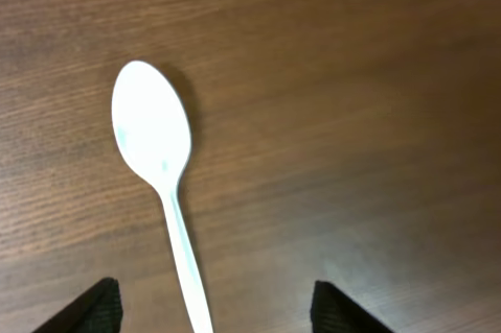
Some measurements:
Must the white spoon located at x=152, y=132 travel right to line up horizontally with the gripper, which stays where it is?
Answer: Yes.
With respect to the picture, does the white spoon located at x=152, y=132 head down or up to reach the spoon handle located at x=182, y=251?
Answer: Down.
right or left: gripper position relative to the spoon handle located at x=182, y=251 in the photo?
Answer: Right.
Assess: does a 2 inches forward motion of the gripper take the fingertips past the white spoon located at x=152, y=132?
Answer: No.
